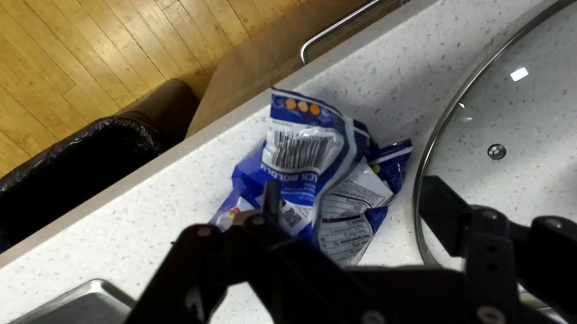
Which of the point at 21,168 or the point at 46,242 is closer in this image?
the point at 46,242

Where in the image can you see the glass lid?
(509, 103)

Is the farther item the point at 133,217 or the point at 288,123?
the point at 133,217

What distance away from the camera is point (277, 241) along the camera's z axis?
0.335 ft

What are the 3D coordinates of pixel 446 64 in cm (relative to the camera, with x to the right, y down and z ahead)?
(9.5, -5.7, 20.2)

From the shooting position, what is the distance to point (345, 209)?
0.663 feet

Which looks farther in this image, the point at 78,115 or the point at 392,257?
the point at 78,115

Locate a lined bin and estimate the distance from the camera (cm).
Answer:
(101, 123), 54.5 cm

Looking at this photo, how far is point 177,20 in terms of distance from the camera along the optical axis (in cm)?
94.2

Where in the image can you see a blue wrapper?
[297, 184]

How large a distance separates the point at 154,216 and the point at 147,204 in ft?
0.035

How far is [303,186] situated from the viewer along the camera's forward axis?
0.176m

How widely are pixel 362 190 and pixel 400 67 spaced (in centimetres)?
7.8

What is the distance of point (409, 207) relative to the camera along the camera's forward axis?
0.248m

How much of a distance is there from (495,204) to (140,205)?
0.262 m

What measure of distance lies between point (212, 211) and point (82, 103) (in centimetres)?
100.8

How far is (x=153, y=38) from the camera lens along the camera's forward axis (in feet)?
3.145

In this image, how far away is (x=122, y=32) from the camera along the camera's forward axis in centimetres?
94.0

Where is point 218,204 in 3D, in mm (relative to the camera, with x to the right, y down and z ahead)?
(-51, 32, 228)

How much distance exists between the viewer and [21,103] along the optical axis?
1000mm
